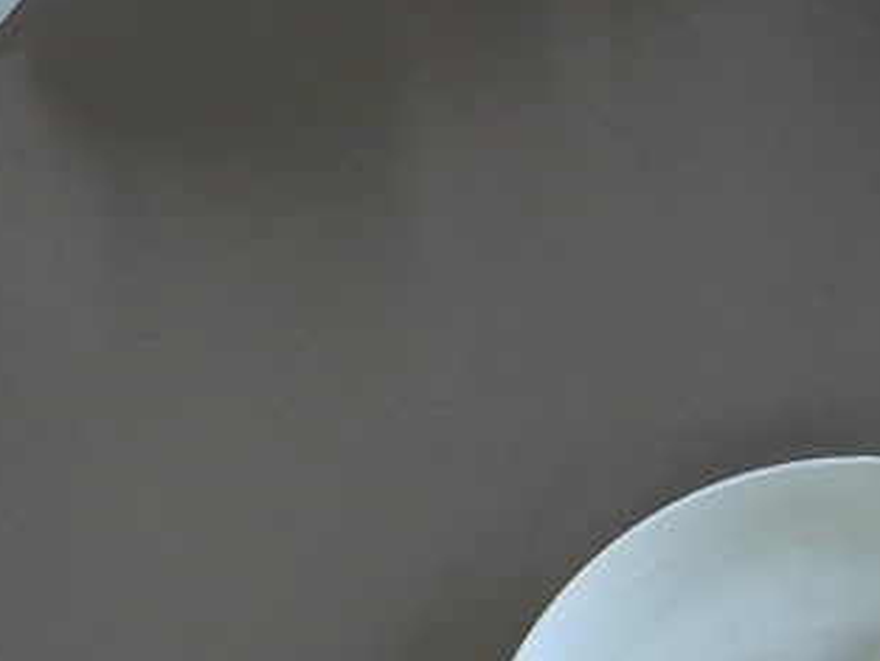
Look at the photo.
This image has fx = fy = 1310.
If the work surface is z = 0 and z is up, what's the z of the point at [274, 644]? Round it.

0 cm.

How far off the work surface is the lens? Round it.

34 cm.

